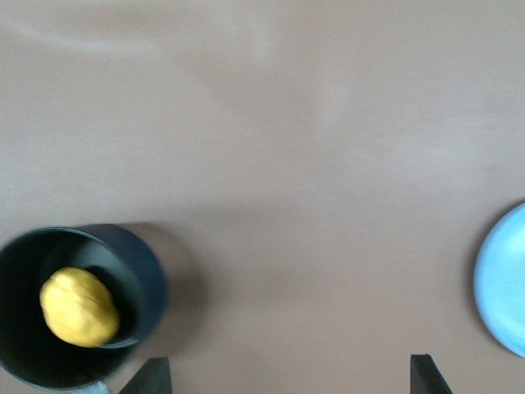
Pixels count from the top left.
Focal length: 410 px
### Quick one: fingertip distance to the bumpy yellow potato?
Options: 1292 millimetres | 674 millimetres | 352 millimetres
352 millimetres

